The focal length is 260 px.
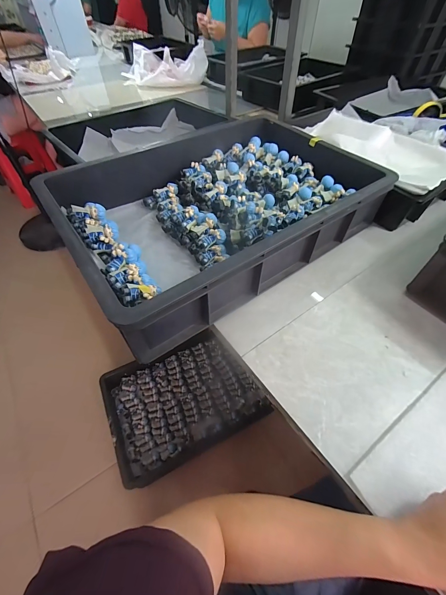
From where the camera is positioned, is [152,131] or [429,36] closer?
[152,131]

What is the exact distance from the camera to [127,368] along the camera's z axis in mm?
1112

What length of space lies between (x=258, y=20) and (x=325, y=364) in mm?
2110

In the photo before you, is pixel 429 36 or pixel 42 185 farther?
pixel 429 36

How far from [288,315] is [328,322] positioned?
0.227ft

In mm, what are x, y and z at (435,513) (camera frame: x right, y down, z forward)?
(202, 205, 249)

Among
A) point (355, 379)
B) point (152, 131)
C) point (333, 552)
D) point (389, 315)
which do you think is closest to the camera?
point (333, 552)

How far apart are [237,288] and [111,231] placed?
259mm

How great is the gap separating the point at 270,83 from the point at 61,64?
1.21m

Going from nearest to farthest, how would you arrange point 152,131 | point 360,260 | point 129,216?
point 360,260 < point 129,216 < point 152,131

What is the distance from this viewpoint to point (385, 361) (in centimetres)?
40.1

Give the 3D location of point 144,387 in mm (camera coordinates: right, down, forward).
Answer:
(-320, 366, 1071)

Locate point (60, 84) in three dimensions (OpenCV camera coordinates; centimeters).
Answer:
(-89.9, -117.7, 145.1)

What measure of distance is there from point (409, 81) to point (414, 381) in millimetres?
1439

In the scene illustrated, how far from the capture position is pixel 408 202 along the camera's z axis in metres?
0.57

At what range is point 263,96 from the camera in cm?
116.7

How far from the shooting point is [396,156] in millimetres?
732

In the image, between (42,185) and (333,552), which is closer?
(333,552)

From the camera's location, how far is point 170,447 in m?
0.95

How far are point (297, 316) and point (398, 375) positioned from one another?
0.554 ft

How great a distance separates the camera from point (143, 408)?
3.346ft

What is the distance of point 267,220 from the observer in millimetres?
456

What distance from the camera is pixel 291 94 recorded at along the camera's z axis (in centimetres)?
79.3
